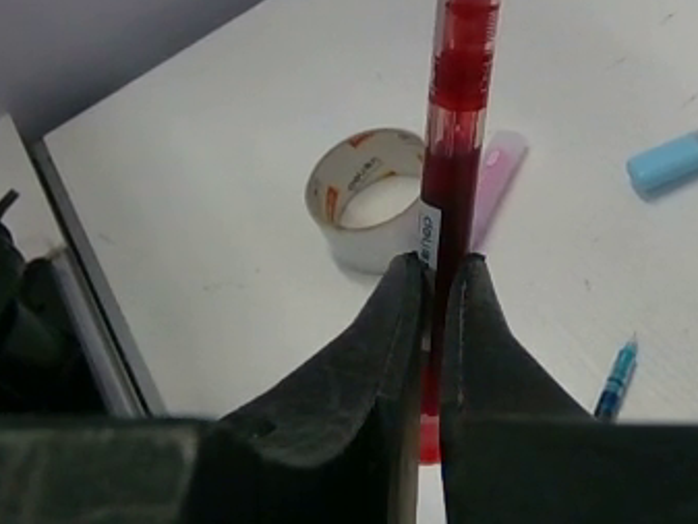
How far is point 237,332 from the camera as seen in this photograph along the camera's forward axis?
1.739 ft

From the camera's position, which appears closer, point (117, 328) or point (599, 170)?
point (599, 170)

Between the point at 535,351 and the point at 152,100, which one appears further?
the point at 152,100

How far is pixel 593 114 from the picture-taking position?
20.71 inches

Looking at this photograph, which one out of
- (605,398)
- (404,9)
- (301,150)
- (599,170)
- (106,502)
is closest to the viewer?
(106,502)

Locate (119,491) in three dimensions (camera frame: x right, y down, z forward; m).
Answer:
(-0.009, 0.009, 0.035)

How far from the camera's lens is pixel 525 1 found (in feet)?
2.02

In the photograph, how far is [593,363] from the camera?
431mm

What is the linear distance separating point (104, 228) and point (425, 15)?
11.65 inches

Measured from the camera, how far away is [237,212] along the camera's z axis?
0.59 metres

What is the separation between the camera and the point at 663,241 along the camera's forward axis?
17.87 inches

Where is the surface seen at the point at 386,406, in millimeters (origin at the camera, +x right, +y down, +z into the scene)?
(4, 14, 84)

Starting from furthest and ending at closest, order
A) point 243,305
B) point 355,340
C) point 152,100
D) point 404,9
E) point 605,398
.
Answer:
point 152,100 → point 404,9 → point 243,305 → point 605,398 → point 355,340

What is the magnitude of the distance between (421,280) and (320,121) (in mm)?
498

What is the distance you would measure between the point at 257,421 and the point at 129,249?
1.797 feet

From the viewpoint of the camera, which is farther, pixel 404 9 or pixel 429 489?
pixel 404 9

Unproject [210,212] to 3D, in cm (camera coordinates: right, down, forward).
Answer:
(-9.7, -3.7, 60.0)

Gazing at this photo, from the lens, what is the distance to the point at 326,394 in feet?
0.29

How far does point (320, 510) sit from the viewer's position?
0.05 m

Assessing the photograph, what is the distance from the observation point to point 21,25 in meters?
0.71

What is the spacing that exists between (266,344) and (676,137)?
28.2 cm

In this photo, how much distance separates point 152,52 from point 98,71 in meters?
0.05

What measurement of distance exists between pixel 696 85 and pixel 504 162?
0.461 ft
